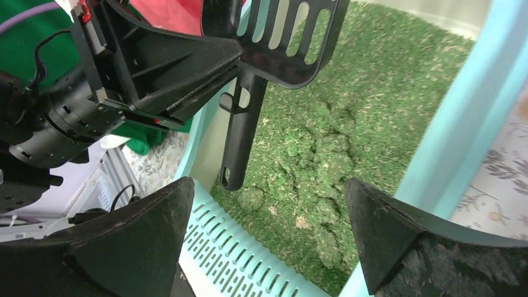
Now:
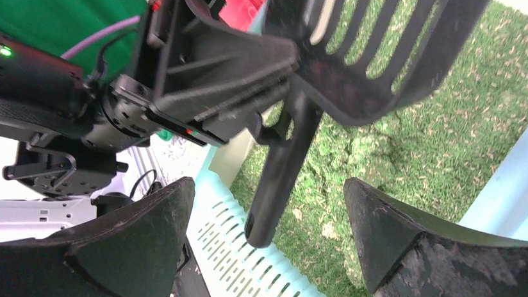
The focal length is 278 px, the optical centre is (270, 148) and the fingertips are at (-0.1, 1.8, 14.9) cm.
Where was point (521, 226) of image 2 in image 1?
[442, 199]
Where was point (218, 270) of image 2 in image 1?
[204, 266]
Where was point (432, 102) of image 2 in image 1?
[378, 104]
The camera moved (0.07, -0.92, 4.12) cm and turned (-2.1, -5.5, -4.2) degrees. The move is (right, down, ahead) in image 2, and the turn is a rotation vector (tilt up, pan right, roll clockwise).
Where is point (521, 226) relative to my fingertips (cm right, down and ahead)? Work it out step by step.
Same point in image 1: (442, 199)
Lens distortion: small
Corrected for the turn = (442, 199) rotated by (2.1, 5.5, 4.2) degrees = (476, 206)
Parallax in x = 476 - 521 = -45 px
Pixels from centre = 476 - 270 = 206 px
Depth = (focal length * move right - pixels from centre * move ahead) / parallax = (278 * 0.07 - 206 * 4.12) / (-45) = (19.46 - 848.72) / (-45) = -829.26 / (-45) = 18.4 cm
Right of the camera ~ 16.8 cm
Down from the camera ~ 5.2 cm
Offset = (right, down, depth) - fingertips = (16.8, 5.2, 18.4) - (-0.1, 1.8, 14.9) = (16.9, 3.4, 3.5) cm
Would the fingertips close on that exact spot? no
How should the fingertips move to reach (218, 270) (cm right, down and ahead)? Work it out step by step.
Same point in image 1: (204, 266)
Lens distortion: small
Corrected for the turn = (204, 266) rotated by (2.1, 5.5, 4.2) degrees = (225, 248)
Parallax in y = 248 - 270 = -22 px
Pixels from centre = 248 - 148 = 100 px
Depth = (focal length * move down - pixels from centre * move ahead) / parallax = (278 * (-0.92) - 100 * 4.12) / (-22) = (-255.76 - 412) / (-22) = -667.76 / (-22) = 30.4 cm
Right of the camera = (x - centre x) * depth / focal length = (218 - 270) * 30.4 / 278 = -5.7 cm
Down from the camera = (y - centre y) * depth / focal length = (270 - 148) * 30.4 / 278 = 13.3 cm
Offset = (right, down, depth) - fingertips = (-5.7, 13.3, 30.4) - (-0.1, 1.8, 14.9) = (-5.6, 11.5, 15.5) cm
Would the fingertips close on that exact spot? no
